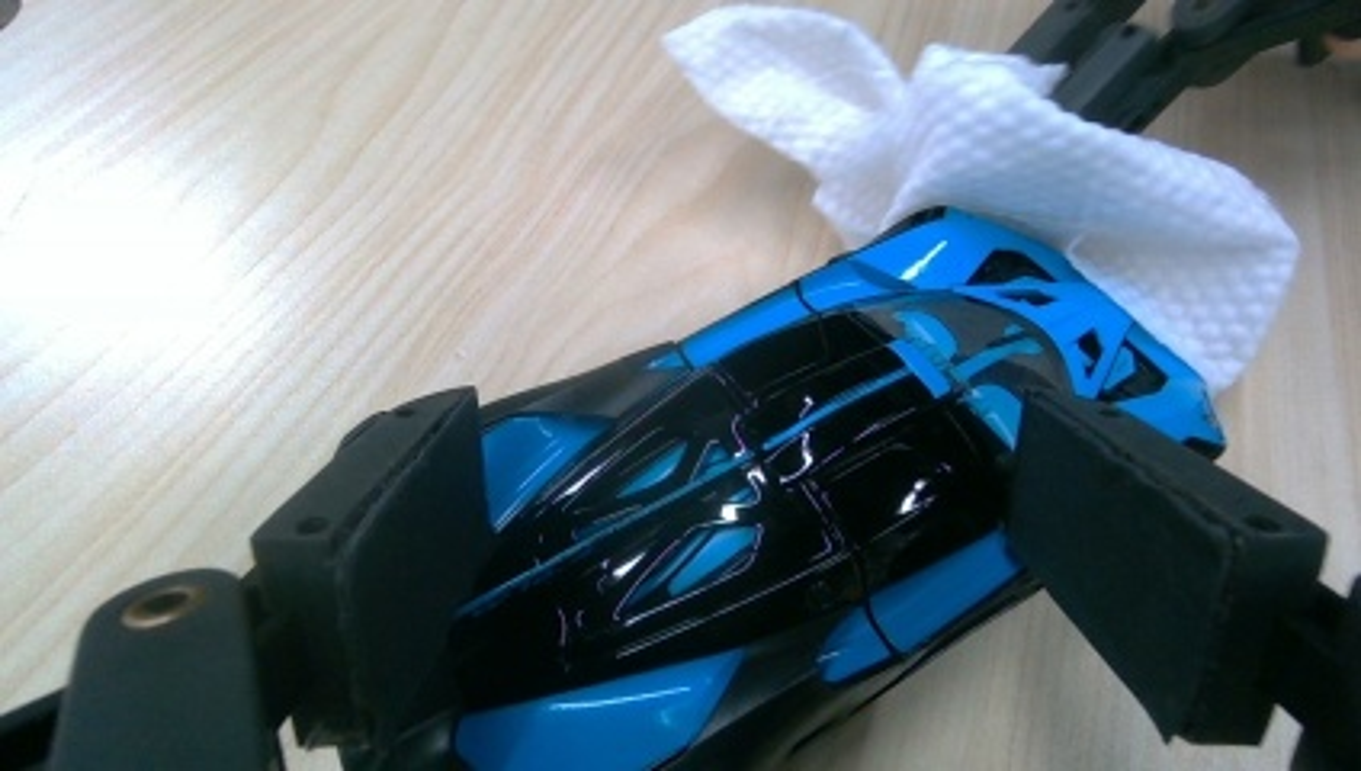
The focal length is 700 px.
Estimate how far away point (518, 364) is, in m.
0.147
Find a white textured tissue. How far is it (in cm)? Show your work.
Position in the image: (958, 136)
Endpoints: (665, 41), (1285, 288)
Size in pixels = sqrt((1285 - 665)^2 + (288 - 41)^2) = 667 px
Physical size: about 13.0 cm
Depth = focal length * physical size / size in pixels = 700 * 13.0 / 667 = 13.6 cm
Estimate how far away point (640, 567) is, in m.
0.083
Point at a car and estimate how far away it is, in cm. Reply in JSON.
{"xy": [749, 554], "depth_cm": 8.3}
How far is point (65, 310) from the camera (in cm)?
15.6
